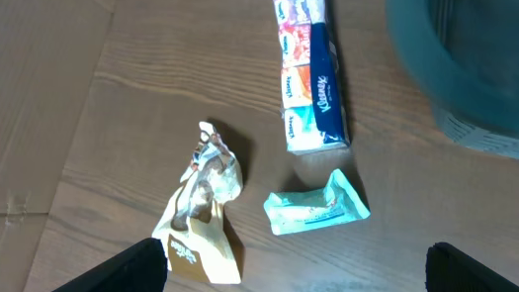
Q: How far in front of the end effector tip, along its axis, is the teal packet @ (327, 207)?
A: Counting only the direction the gripper points, the teal packet @ (327, 207) is ahead of the jaw tips by 232 millimeters.
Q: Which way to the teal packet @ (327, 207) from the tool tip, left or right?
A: From the hand's current position, the teal packet @ (327, 207) is to the right.
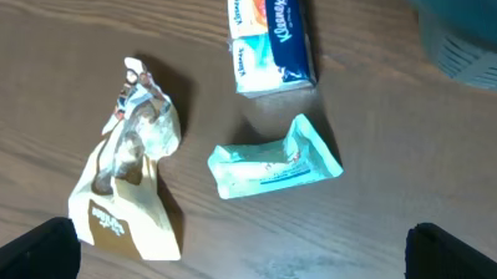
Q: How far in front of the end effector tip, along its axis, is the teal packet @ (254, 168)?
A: Counting only the direction the gripper points, the teal packet @ (254, 168) is ahead of the jaw tips by 243 millimeters.
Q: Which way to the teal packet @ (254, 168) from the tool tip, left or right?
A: From the hand's current position, the teal packet @ (254, 168) is to the right.
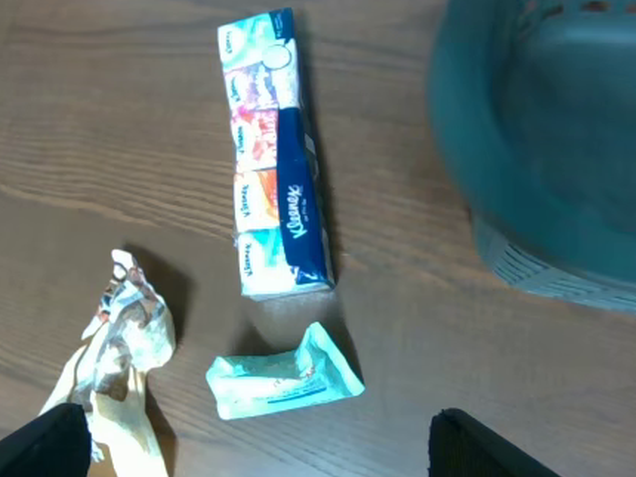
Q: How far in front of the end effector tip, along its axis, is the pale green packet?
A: Counting only the direction the gripper points, the pale green packet is ahead of the jaw tips by 226 millimeters.
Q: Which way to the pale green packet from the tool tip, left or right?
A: From the hand's current position, the pale green packet is to the right.
